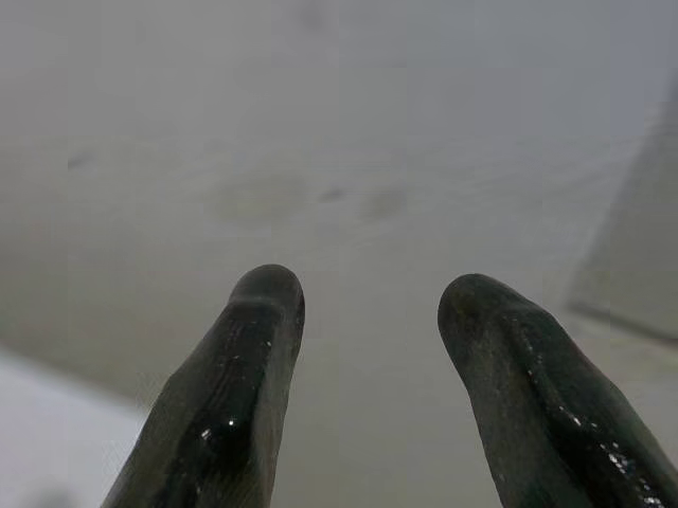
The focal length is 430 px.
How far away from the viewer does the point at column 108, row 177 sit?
about 371 millimetres
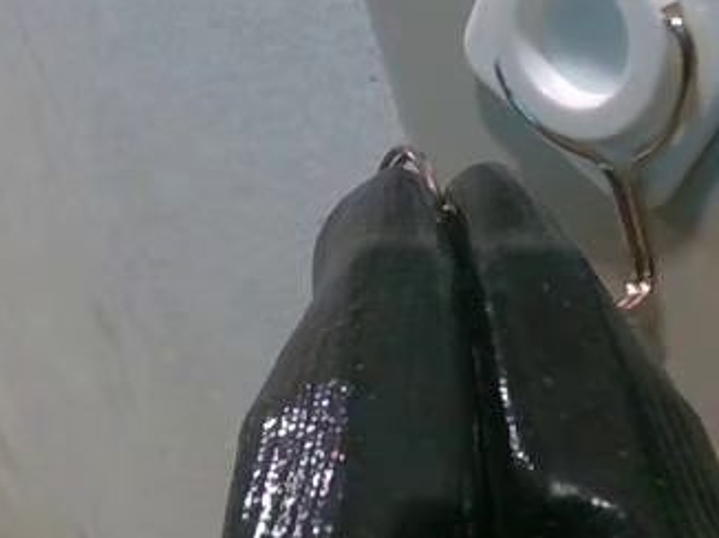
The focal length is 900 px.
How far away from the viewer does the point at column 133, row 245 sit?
about 354 millimetres
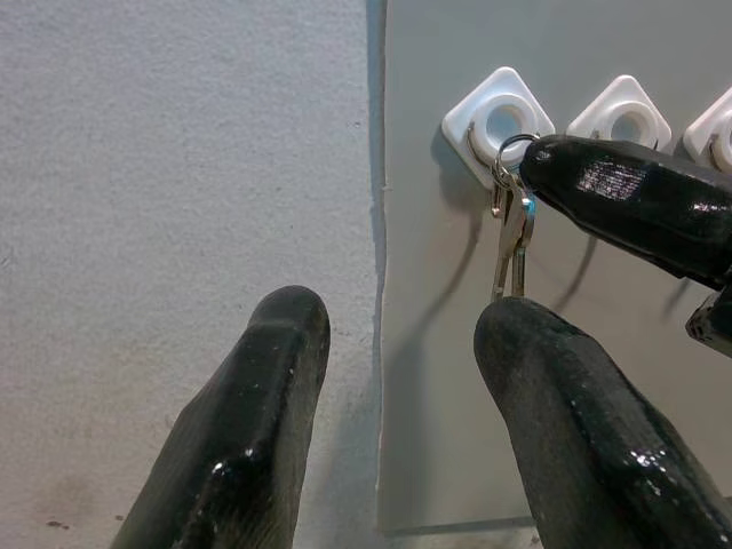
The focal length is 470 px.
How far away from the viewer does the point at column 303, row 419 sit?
about 78 millimetres
